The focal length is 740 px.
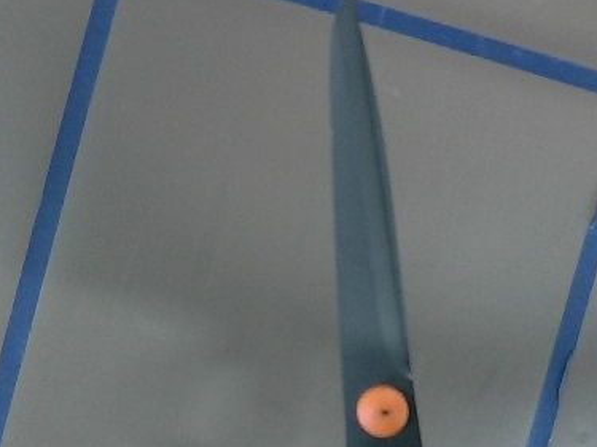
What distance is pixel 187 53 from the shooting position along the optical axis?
1.087ft

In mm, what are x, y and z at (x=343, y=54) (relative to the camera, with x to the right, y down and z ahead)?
(12, -45, 199)

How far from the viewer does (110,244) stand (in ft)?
1.07

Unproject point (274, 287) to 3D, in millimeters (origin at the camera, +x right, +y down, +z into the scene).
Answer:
(-11, 29, 329)

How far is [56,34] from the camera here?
330 millimetres

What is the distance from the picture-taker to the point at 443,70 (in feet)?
1.10

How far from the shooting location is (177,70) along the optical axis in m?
0.33

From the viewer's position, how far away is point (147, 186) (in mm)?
329

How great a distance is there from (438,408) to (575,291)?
0.272 ft

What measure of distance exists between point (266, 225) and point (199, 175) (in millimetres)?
37

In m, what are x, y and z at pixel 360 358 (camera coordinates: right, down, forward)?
(0.013, 0.027, 0.147)

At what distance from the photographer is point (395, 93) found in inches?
13.13

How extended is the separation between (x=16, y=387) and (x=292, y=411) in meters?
0.12

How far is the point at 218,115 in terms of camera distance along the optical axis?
331 mm

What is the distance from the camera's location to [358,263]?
0.15 metres

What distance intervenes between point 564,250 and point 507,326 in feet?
0.14

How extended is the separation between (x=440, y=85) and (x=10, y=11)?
190 mm

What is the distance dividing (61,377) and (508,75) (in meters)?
0.24
